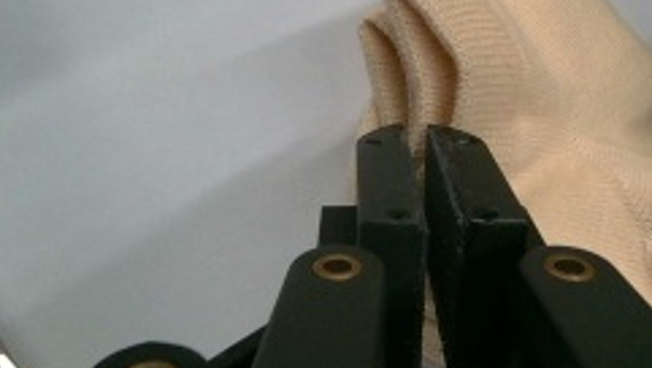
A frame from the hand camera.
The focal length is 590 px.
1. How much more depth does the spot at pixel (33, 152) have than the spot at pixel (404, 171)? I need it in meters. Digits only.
0.032
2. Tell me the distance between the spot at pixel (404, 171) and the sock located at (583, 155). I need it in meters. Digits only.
0.042
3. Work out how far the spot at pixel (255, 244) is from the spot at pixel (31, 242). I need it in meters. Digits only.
0.042
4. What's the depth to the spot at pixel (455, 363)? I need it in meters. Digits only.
0.081
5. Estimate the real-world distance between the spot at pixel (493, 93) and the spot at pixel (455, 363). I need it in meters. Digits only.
0.048
